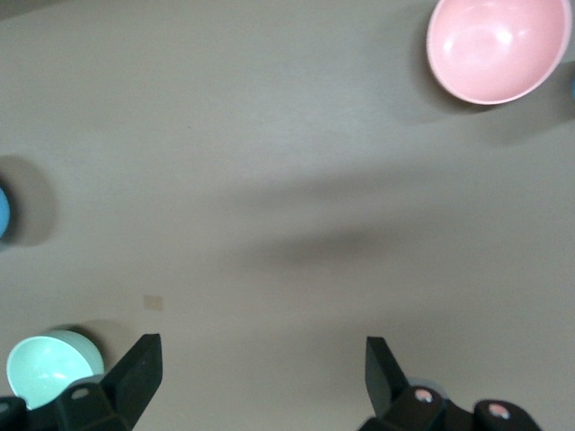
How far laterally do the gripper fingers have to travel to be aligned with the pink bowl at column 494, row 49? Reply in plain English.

The TCP must translate sideways to align with the pink bowl at column 494, row 49, by 9.6 inches to the right.

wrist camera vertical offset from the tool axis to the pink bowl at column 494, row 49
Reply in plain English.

The TCP, moving up or down in the tool frame to center on the pink bowl at column 494, row 49, needs to go 8.7 inches up.

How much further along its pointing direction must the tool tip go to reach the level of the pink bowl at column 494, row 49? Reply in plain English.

In the pointing direction, the distance still to close between the jaws and the pink bowl at column 494, row 49 is 9.9 inches.

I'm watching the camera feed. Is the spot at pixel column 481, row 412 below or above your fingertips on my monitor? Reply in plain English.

The spot at pixel column 481, row 412 appears below the fingertips in the image.

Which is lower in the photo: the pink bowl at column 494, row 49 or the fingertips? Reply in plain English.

In the photo, the fingertips appear lower than the pink bowl at column 494, row 49.

